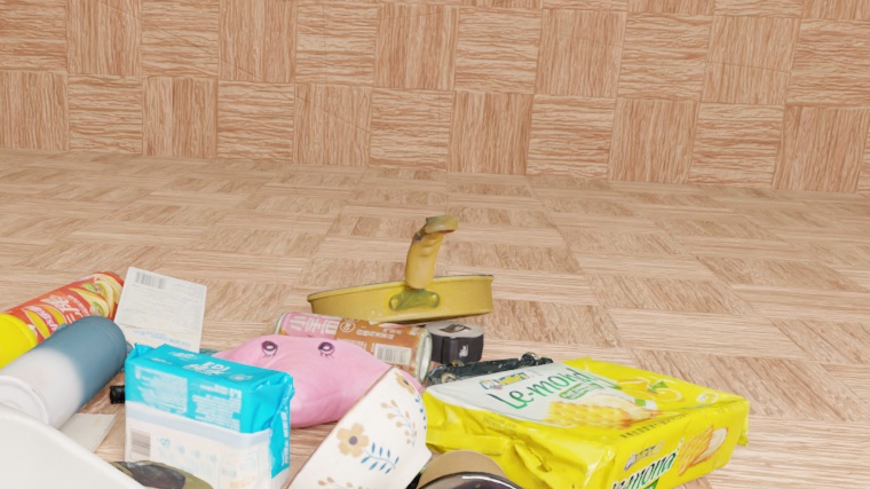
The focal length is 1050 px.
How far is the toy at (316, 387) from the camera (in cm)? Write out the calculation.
Opposite edges: (216, 357), (377, 358)
Physical span ≈ 13.4 cm
Apparent span = √((377 − 216)² + (358 − 357)²) = 161 px
Depth = focal length × physical span / apparent span = 1050 × 13.4 / 161 = 87.4 cm
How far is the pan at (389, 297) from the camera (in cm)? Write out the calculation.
Opposite edges: (312, 312), (457, 222)
Physical span ≈ 16.8 cm
Apparent span = √((457 − 312)² + (312 − 222)²) = 171 px
Depth = focal length × physical span / apparent span = 1050 × 16.8 / 171 = 103.2 cm
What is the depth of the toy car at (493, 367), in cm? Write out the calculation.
Opposite edges: (423, 381), (549, 358)
Physical span ≈ 11.9 cm
Apparent span = √((549 − 423)² + (381 − 358)²) = 128 px
Depth = focal length × physical span / apparent span = 1050 × 11.9 / 128 = 97.6 cm
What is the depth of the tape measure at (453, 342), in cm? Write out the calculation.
Opposite edges: (431, 342), (483, 342)
Physical span ≈ 5.5 cm
Apparent span = 483 − 431 = 52 px
Depth = focal length × physical span / apparent span = 1050 × 5.5 / 52 = 111.1 cm
